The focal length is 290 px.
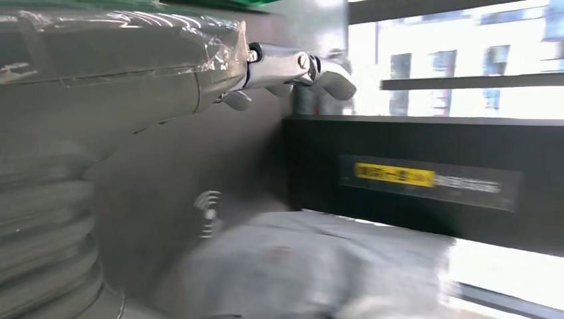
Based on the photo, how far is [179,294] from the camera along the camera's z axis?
11.68 inches
